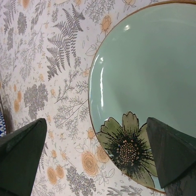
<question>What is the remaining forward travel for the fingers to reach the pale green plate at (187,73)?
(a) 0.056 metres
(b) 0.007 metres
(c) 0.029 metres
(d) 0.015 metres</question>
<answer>a</answer>
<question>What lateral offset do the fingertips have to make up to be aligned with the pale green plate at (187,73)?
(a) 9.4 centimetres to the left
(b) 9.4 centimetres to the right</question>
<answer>b</answer>
